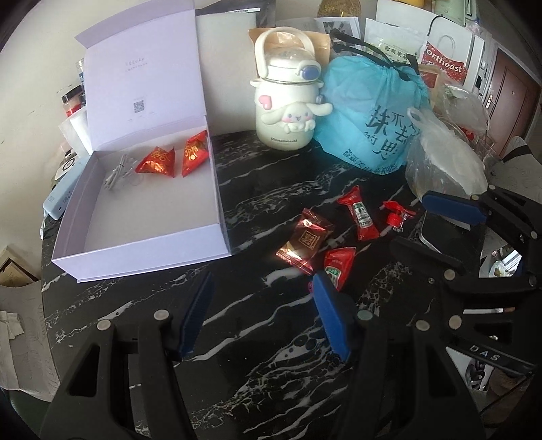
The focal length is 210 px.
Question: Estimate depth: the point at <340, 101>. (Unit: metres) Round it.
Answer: 0.23m

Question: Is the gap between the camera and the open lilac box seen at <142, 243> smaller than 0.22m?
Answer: Yes

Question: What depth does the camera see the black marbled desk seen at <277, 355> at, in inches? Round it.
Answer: 6in

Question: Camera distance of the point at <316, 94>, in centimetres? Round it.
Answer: 25cm

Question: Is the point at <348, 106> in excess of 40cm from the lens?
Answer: No

